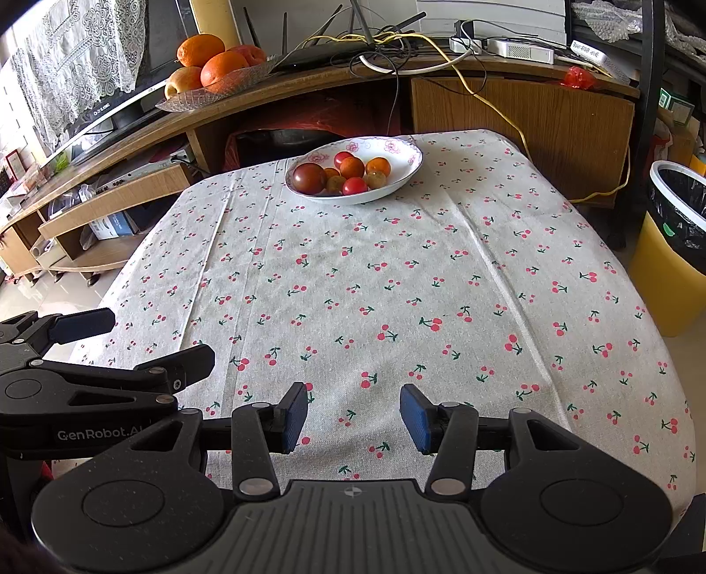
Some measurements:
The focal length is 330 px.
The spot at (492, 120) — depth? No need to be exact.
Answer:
18 inches
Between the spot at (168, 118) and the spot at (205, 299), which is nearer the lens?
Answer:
the spot at (205, 299)
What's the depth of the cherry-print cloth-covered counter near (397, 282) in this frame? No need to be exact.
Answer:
12 inches
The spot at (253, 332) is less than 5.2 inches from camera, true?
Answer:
no
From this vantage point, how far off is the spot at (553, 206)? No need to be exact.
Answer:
13 inches
